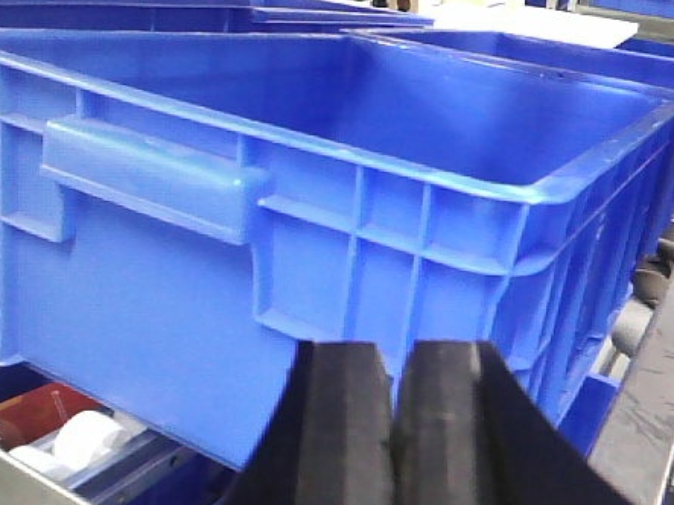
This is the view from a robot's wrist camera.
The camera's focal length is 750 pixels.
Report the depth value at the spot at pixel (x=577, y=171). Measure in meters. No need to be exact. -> 0.28 m
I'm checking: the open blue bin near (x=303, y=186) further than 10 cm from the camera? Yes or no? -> yes
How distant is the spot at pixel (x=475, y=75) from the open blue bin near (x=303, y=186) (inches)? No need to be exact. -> 16 in
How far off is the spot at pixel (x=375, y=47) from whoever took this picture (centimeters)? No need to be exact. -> 69 cm
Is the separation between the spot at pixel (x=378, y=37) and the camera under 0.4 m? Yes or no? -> no
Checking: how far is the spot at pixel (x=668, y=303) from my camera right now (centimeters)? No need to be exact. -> 56 cm
